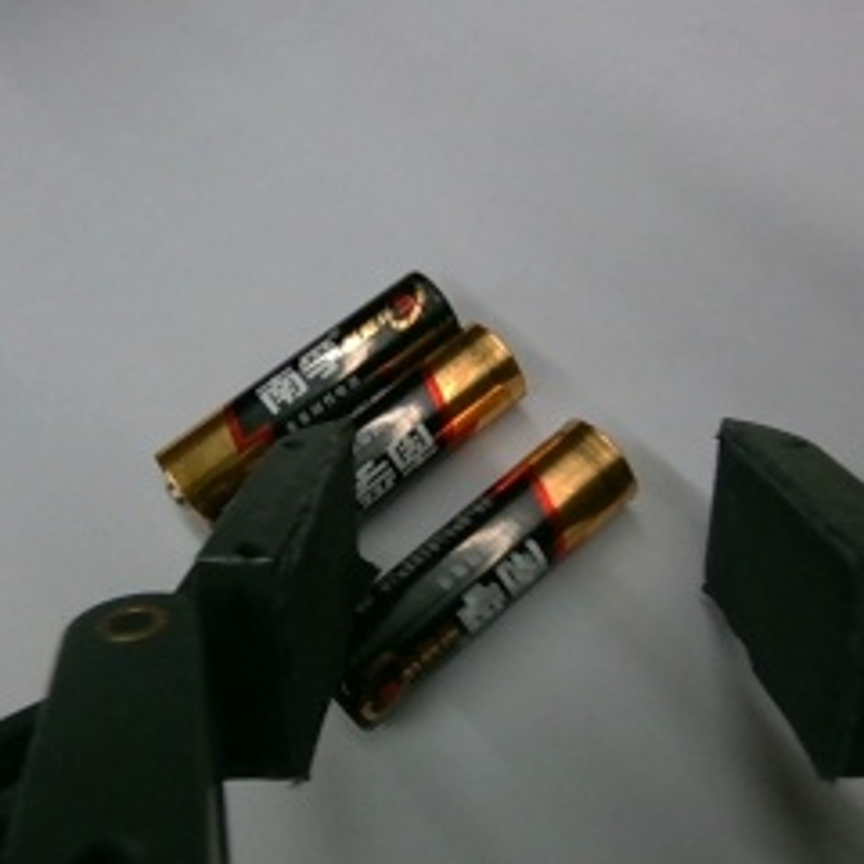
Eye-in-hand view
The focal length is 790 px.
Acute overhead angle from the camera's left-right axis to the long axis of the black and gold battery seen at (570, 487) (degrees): 38°
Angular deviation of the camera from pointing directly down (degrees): 29°
